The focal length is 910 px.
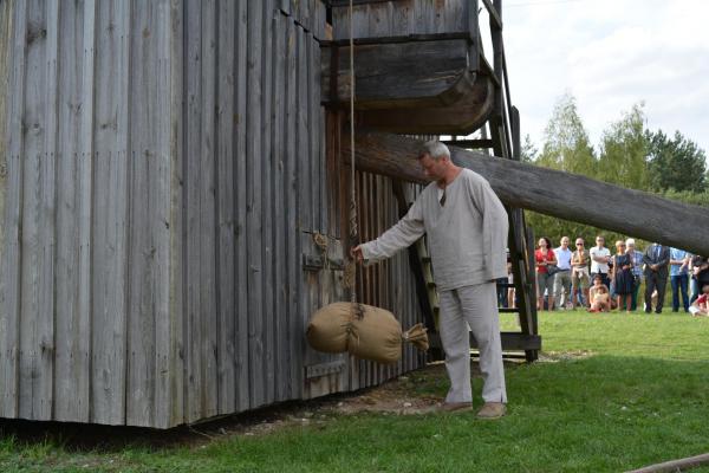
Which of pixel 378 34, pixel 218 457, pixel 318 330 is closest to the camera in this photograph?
pixel 218 457

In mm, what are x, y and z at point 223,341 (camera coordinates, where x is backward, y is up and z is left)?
(-6023, -695, 867)

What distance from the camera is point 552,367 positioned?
32.9 feet

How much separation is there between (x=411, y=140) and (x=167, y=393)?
3.54m

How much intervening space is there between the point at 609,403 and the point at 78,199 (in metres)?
4.28

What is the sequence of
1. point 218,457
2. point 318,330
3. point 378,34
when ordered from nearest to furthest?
point 218,457 → point 318,330 → point 378,34

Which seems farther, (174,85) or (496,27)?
(496,27)

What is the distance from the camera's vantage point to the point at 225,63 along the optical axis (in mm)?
6180

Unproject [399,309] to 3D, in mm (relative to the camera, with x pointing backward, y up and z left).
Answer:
(-10156, -814, -509)

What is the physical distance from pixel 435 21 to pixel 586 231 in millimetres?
33772

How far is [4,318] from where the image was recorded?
5.88m

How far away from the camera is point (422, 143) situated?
25.5 ft

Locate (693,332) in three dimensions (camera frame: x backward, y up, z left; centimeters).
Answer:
(-1398, -148, -522)

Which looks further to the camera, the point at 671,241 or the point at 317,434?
the point at 671,241

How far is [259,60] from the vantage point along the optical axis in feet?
21.9

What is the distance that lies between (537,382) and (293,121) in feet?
11.4

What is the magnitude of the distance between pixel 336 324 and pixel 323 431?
31.9 inches

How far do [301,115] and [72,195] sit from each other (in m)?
2.28

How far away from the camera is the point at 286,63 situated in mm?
7145

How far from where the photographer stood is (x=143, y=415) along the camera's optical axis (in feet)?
17.9

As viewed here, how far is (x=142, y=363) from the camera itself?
215 inches

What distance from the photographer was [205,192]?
19.2ft
